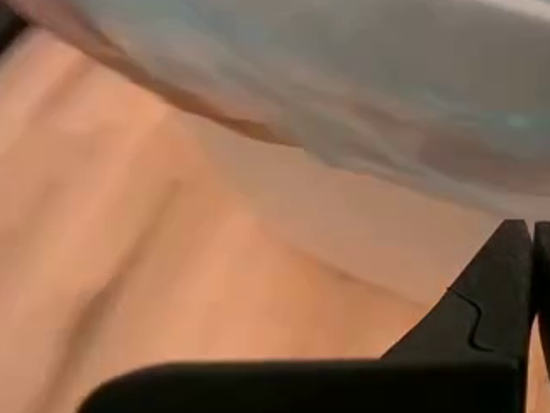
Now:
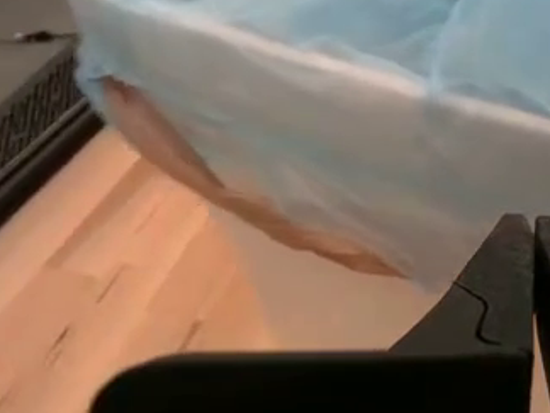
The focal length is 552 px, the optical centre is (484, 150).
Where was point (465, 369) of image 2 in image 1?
on the gripper
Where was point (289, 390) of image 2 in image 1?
on the gripper
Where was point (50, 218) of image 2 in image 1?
[27, 76]
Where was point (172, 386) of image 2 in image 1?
on the gripper
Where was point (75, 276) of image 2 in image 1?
[55, 135]
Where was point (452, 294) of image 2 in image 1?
on the gripper
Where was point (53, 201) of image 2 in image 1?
[29, 59]
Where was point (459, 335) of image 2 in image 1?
on the gripper
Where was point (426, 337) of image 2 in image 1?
on the gripper
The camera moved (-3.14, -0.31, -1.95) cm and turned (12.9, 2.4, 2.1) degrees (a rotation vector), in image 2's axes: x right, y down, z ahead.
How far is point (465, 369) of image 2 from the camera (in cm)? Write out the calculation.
In image 1: it moves with the camera, so can't triangulate
Depth by eye ≈ 3.5 cm
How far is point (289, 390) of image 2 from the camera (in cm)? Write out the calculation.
In image 1: it moves with the camera, so can't triangulate
Depth by eye ≈ 3.5 cm
